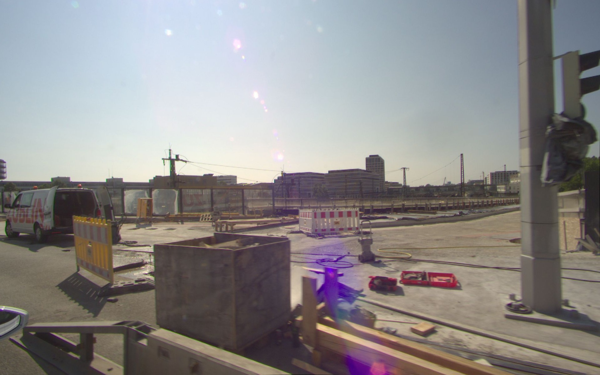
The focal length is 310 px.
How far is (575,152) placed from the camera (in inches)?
145

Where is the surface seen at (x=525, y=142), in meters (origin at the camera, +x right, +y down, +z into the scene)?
(3.01, -0.65, 4.11)

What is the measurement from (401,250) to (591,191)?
214 inches

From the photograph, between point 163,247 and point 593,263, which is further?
point 163,247

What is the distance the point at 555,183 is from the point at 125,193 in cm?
2219

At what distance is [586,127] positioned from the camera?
137 inches

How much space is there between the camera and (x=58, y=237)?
12.8 m

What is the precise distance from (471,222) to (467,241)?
11.5m

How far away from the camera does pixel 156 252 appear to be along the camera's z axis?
8.98 m

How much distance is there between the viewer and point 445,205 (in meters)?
29.8

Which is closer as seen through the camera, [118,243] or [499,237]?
[118,243]

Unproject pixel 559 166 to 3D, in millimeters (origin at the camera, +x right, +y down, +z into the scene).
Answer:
(3124, -307, 3705)

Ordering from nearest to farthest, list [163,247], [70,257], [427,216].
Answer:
[70,257]
[163,247]
[427,216]

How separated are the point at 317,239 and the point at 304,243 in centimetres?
128

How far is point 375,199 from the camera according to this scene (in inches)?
963

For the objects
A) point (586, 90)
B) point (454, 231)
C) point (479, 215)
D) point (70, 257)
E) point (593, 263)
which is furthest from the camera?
point (479, 215)

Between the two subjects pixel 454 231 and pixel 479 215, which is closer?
pixel 454 231

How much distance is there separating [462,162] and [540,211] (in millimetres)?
78180

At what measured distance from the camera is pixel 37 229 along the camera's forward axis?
37.8 feet

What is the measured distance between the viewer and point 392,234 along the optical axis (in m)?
13.4

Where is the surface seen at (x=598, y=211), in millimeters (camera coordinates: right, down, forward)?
(8040, 474, 8276)

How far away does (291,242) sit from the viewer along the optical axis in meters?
11.1

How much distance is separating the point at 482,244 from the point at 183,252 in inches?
364
